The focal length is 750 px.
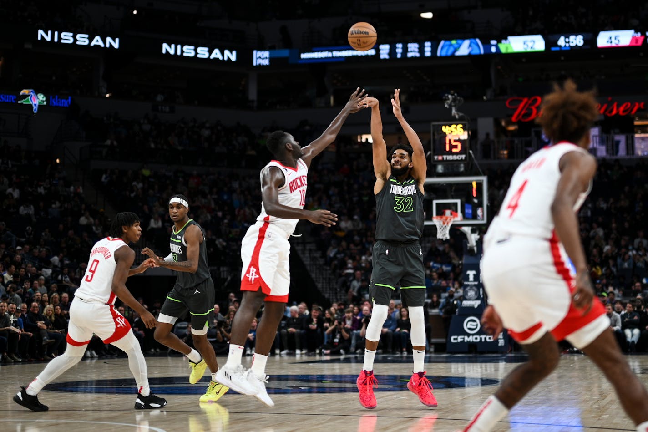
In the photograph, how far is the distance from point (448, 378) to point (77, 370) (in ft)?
21.0

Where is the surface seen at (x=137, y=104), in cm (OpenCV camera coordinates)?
(-818, -488, 3294)

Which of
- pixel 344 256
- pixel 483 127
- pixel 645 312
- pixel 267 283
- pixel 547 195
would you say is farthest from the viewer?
pixel 483 127

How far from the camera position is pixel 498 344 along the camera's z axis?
17.1 m

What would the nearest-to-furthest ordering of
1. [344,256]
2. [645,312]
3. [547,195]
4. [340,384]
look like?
[547,195], [340,384], [645,312], [344,256]

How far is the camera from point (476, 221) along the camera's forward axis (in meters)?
17.0

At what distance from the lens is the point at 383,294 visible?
734 cm

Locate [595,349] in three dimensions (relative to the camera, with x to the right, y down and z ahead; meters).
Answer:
(1.40, 0.69, 3.85)

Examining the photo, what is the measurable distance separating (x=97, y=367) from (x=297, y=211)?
881 cm

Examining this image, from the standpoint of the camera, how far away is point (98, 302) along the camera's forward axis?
6773 mm

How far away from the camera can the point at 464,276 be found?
17156 millimetres

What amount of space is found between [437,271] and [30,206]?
13.2 m

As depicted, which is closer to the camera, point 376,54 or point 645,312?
point 645,312

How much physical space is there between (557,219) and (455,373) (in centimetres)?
800

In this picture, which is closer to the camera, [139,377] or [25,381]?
[139,377]

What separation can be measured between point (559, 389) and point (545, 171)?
17.1 ft

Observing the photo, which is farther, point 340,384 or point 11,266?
point 11,266

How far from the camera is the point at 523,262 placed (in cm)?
376

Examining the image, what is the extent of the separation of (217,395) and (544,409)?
3092 millimetres

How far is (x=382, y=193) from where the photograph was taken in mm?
7660

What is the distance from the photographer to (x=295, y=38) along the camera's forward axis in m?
36.4

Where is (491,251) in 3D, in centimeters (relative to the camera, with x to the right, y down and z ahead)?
(88, 19, 395)

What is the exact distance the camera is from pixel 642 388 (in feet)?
12.3
